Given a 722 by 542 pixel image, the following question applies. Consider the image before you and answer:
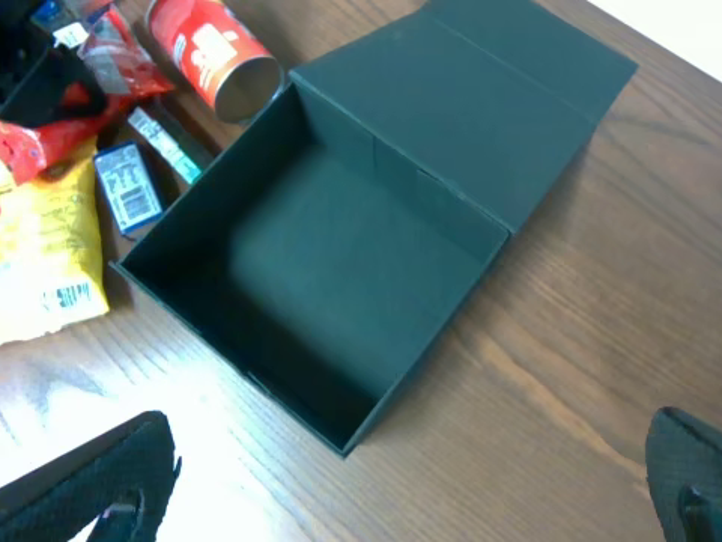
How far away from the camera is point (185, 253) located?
15.02 inches

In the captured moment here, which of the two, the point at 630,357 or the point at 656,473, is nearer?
the point at 656,473

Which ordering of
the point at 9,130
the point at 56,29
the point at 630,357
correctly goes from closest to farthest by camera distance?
1. the point at 630,357
2. the point at 9,130
3. the point at 56,29

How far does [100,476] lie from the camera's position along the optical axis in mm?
81

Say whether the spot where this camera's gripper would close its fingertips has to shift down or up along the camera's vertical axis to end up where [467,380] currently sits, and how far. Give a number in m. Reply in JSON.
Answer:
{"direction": "down", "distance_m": 0.050}

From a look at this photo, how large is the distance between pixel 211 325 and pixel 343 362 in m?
0.109

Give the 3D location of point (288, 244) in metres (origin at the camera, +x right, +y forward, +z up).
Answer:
(-0.059, 0.410, 0.022)

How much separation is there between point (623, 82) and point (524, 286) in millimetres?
220

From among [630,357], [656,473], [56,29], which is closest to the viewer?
[656,473]

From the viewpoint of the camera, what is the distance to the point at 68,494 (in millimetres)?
75

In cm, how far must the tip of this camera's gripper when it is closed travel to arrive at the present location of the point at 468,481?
29.5

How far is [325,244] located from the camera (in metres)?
0.407

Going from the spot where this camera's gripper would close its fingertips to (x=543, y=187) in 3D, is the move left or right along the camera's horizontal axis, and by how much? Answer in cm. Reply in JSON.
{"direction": "right", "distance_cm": 12.6}

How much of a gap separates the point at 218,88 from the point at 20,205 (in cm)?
18.5

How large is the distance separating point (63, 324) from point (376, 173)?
270mm

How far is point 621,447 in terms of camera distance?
350 millimetres

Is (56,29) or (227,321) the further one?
(56,29)

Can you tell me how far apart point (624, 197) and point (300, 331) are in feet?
0.968

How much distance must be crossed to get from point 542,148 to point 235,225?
0.839 ft

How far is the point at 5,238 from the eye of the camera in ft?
1.317

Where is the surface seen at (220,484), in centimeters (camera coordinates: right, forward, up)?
(-10.3, 36.9, -15.7)

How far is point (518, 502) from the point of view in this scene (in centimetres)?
34.7

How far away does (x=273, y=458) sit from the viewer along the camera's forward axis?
1.214ft

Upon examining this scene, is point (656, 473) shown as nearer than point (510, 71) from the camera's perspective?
Yes

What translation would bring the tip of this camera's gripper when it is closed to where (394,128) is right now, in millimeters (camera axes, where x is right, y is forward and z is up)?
(17, 253, 136)

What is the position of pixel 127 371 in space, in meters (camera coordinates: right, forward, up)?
(-0.181, 0.396, -0.078)

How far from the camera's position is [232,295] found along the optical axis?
0.402m
